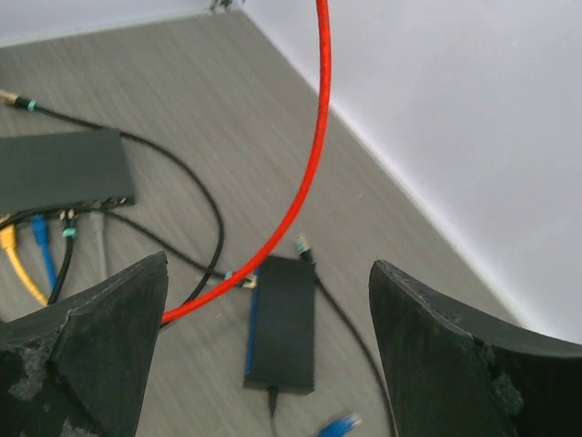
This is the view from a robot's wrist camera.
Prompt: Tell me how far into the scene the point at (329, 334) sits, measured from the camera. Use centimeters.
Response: 45.0 centimeters

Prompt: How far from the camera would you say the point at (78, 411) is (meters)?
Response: 0.081 meters

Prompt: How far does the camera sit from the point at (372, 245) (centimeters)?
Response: 53.4 centimeters

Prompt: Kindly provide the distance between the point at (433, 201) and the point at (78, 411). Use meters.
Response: 0.581 meters

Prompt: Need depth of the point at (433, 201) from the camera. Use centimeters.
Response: 59.9 centimeters

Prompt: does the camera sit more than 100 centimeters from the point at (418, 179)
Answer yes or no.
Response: No

